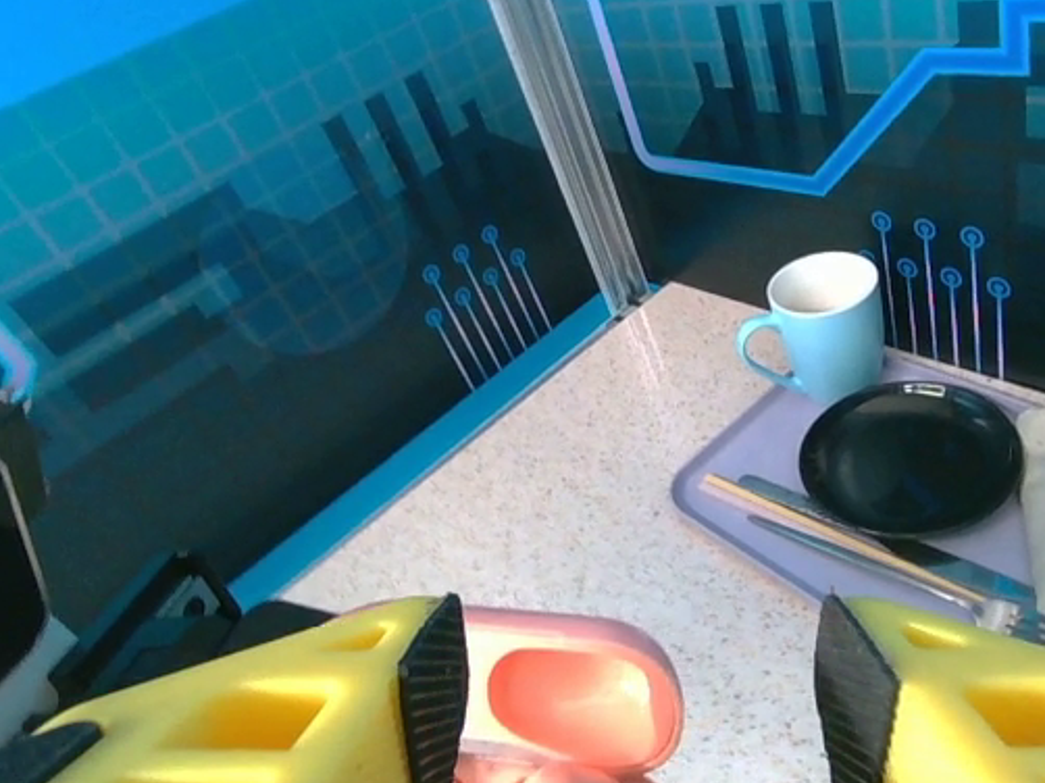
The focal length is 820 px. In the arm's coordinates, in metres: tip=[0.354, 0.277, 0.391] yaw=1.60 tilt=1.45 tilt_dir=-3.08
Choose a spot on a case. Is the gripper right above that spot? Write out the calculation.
Case: at (563, 713)
Going straight down, the gripper lands: below the picture
Gap right in the picture ~ -0.020 m
Gap up in the picture ~ 0.011 m
Picture right, in the arm's axes = (cos(yaw), sin(yaw)) = (cos(1.60), sin(1.60)) = (-0.029, 1.000)
Picture up, in the arm's axes = (-sin(yaw), cos(yaw)) = (-1.000, -0.029)
Move = gap right * picture right + gap up * picture up = -0.020 * (-0.029, 1.000) + 0.011 * (-1.000, -0.029) = (-0.010, -0.020) m
New position = tip + move = (0.354, 0.277) + (-0.010, -0.020) = (0.344, 0.257) m
Length of the move = sqrt((-0.010)**2 + (-0.020)**2) = 0.022 m
Lined up (within 0.02 m)? 0.022 >= 0.02, so no
